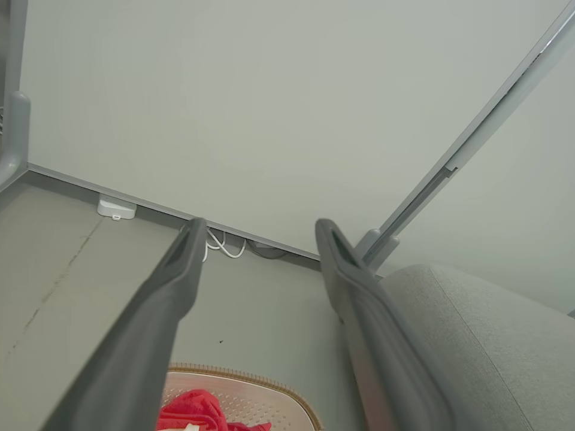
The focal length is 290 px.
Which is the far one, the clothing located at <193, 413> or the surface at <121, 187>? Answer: the surface at <121, 187>
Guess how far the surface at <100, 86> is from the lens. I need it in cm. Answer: 56.6cm
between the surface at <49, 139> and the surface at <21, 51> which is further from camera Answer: the surface at <49, 139>
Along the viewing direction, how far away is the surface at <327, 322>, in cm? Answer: 84.1cm
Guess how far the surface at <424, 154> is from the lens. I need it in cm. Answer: 76.9cm
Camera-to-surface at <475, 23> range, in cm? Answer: 59.5cm
